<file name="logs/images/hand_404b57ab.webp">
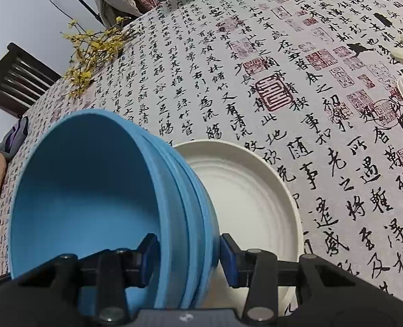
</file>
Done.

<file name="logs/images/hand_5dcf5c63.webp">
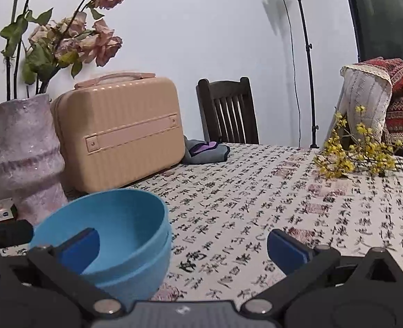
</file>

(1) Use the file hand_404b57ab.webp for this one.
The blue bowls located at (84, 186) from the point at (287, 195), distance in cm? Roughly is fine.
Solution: Measured point to point, the blue bowls located at (84, 186) and the point at (287, 195) are 16 cm apart.
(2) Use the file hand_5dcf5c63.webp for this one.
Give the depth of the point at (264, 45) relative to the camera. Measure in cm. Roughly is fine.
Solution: In camera coordinates, the point at (264, 45) has a depth of 158 cm.
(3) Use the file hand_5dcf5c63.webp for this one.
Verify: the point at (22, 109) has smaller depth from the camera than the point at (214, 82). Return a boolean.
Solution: True
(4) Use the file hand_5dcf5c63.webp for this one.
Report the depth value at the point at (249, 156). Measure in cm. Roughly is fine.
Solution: The camera sees the point at (249, 156) at a depth of 74 cm.
